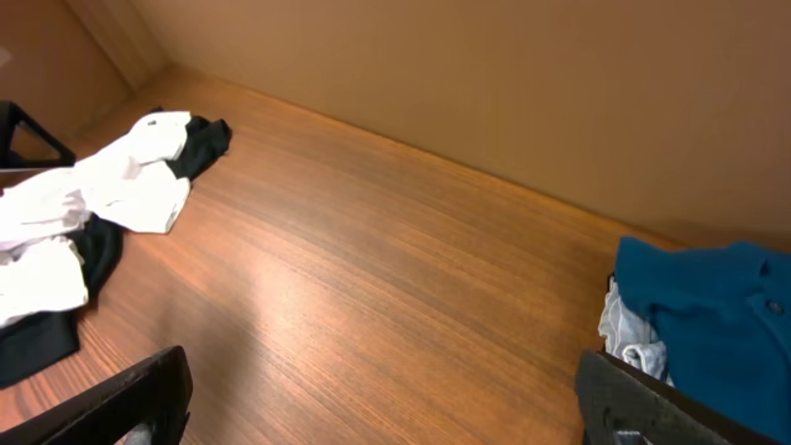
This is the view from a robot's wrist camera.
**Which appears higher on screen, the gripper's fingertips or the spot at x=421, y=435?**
The gripper's fingertips.

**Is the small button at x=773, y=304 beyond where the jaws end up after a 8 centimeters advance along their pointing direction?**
Yes.

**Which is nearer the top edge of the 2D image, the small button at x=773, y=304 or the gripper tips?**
The small button at x=773, y=304.

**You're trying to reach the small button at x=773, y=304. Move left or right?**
Right.

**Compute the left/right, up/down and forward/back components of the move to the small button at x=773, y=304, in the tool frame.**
Right by 30.2 centimeters, down by 12.0 centimeters, forward by 19.1 centimeters.

